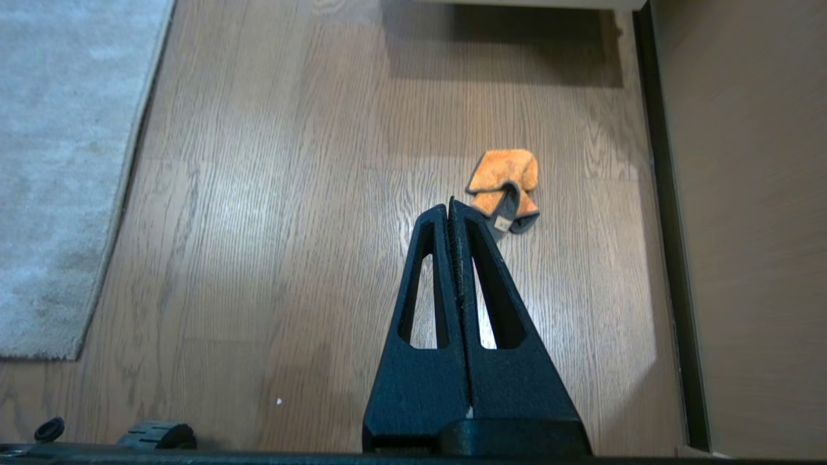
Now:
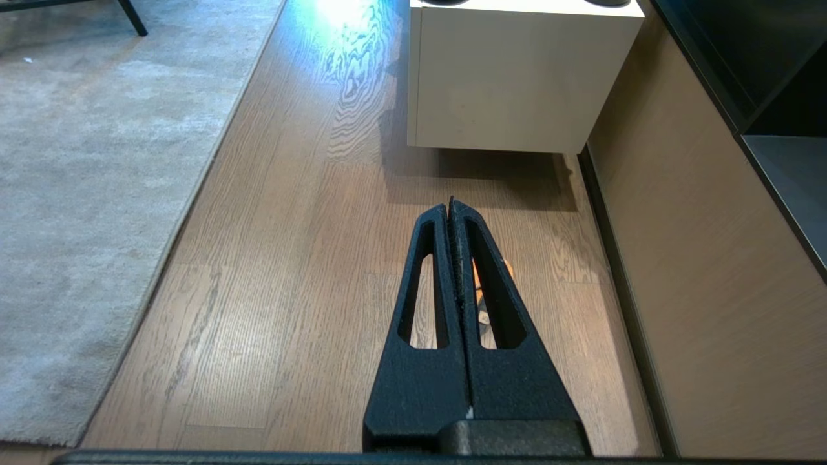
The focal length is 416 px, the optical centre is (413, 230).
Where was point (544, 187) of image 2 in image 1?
[585, 54]
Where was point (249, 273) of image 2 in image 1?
[231, 170]
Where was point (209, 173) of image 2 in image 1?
[168, 39]
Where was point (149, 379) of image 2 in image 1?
[138, 291]
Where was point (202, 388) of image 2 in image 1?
[195, 300]
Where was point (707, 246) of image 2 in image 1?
[804, 157]
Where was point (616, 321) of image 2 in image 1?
[652, 226]
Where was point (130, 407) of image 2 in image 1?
[123, 320]
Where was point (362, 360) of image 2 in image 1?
[365, 270]
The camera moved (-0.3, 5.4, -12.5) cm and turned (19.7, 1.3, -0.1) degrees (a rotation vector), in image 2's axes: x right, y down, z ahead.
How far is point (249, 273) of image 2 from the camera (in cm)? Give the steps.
In image 1: (231, 170)
Lens distortion: small
With the camera's turn undone = (231, 170) rotated by (-19.7, -1.3, 0.1) degrees = (218, 314)
Parallax in y = 314 - 273 = 41 px
Pixels from centre = 314 - 230 = 84 px
Depth = (focal length * move down - pixels from centre * move ahead) / parallax = (416 * 5.4 - 84 * (-12.5)) / 41 = (2246.4 - (-1050)) / 41 = 3296.4 / 41 = 80.4 cm
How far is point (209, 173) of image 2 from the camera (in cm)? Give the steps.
In image 1: (168, 39)
Lens distortion: small
With the camera's turn undone = (168, 39) rotated by (-19.7, -1.3, 0.1) degrees = (178, 192)
Parallax in x = 178 - 209 = -31 px
Pixels from centre = 178 - 413 = -235 px
Depth = (focal length * move right - pixels from centre * move ahead) / parallax = (416 * (-0.3) - (-235) * (-12.5)) / (-31) = (-124.8 - 2937.5) / (-31) = -3062.3 / (-31) = 98.8 cm
